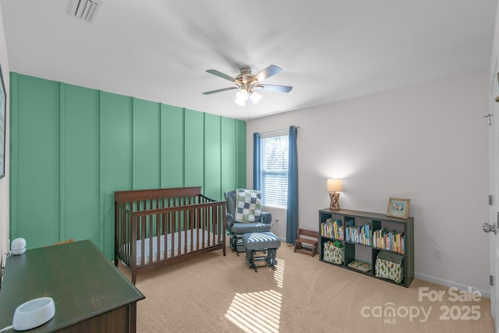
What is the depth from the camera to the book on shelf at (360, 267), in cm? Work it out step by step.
Edges: (349, 263), (371, 269)
Real size parallel to the image plane ≈ 30.5 cm
Size in the image = √((371 − 349)² + (269 − 263)²) = 23 px
Focal length ≈ 230 px
Depth = focal length × real size / size in the image = 230 × 30.5 / 23 = 305.0 cm
